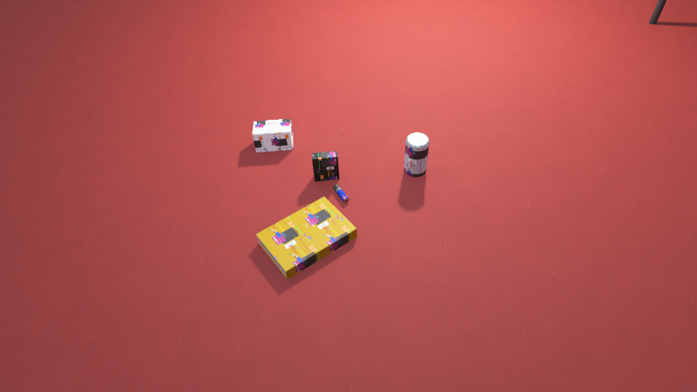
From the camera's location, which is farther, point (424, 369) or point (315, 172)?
point (315, 172)

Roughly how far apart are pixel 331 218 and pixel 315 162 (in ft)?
0.61

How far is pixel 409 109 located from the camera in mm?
1635

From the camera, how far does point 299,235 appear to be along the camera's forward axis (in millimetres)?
1221

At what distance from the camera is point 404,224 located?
1278mm

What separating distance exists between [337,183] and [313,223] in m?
0.19

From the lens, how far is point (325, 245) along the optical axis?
119.5 centimetres

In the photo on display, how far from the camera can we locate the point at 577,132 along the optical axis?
151.5 cm

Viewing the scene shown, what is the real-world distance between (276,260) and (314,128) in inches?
22.00

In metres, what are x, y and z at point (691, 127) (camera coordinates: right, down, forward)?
(1.096, -0.217, 1.510)

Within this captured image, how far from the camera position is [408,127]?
5.141ft

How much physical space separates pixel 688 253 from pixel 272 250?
3.401ft

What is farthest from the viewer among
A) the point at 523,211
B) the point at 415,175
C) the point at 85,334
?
the point at 415,175

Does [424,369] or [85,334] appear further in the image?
[85,334]

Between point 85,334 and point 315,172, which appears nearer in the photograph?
point 85,334

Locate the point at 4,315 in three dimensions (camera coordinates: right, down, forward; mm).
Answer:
(-821, 285, 1129)

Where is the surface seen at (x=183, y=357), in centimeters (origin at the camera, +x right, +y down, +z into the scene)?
(-36.3, 35.4, 103.8)

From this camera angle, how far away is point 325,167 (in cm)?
136.7

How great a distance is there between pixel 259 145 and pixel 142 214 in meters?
0.40

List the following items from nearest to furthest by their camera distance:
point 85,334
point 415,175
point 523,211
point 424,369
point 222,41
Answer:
point 424,369 < point 85,334 < point 523,211 < point 415,175 < point 222,41

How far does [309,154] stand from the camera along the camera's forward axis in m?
1.49

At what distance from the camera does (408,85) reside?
1734 mm

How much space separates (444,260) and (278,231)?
1.421 ft
